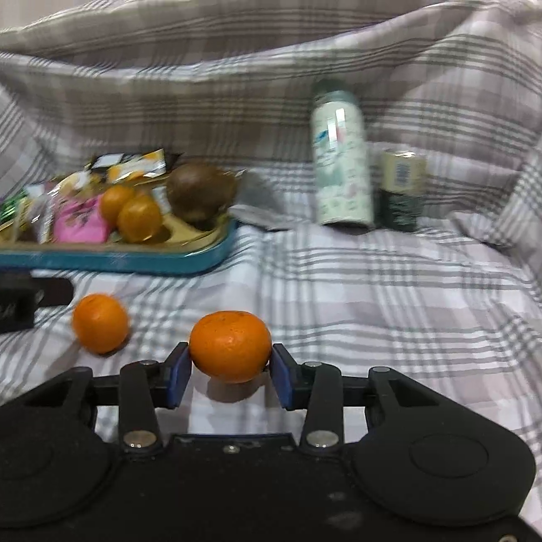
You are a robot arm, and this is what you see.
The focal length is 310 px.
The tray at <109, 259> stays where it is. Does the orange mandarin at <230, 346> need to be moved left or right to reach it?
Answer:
left
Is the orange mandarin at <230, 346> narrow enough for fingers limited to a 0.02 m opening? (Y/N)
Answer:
N
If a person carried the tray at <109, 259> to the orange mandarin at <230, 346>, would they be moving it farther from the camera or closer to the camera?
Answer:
closer
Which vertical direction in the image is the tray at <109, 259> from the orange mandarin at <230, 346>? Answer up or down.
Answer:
up
